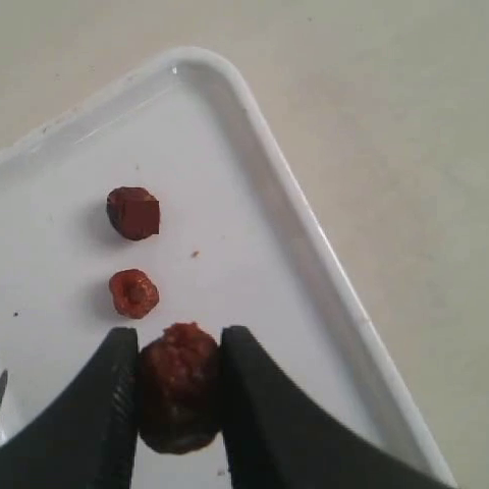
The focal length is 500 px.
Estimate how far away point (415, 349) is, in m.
0.217
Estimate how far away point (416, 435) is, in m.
0.215
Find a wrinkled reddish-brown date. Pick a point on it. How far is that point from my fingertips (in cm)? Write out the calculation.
Where the fingertips would meet: pixel (181, 365), depth ≈ 12.0 cm
Wrinkled reddish-brown date: pixel (133, 292), depth ≈ 23.3 cm
Ahead = object depth − fingertip depth = 23.3 − 12.0 = 11.3 cm
Right of the fingertips ≈ -2.0 cm
Down from the fingertips ≈ -0.2 cm
Straight-line distance = √(ahead² + right² + down²) = √(11.3² + (-2.0)² + (-0.2)²) = 11.5 cm
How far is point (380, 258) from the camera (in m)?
0.221
